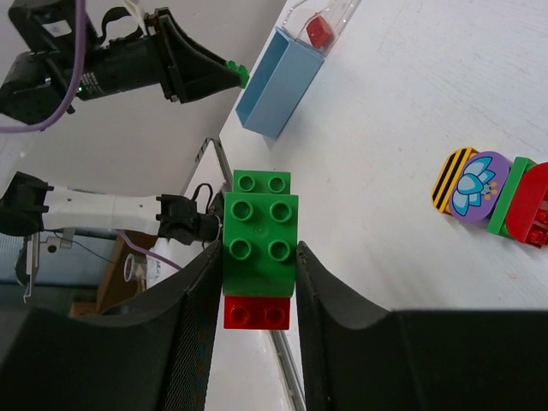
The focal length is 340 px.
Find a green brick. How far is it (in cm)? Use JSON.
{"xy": [259, 237], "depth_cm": 14.8}
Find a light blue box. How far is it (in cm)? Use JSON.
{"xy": [288, 68], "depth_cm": 55.0}
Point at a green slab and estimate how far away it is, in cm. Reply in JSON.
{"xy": [248, 181], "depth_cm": 17.7}
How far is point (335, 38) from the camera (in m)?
0.55
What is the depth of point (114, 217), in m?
0.62
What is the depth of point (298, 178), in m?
0.56
